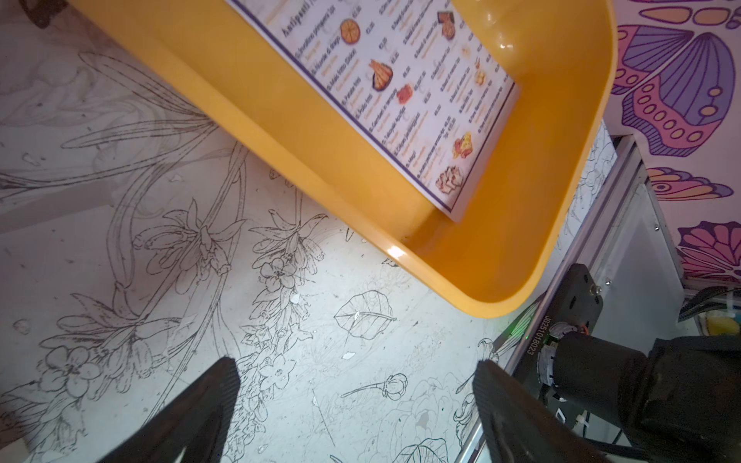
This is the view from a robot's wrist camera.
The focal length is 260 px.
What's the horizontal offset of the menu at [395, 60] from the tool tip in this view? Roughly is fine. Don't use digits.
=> Right by three centimetres
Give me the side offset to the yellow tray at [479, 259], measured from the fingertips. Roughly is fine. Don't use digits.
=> Right by eight centimetres
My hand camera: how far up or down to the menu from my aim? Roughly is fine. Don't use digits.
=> Up by ten centimetres
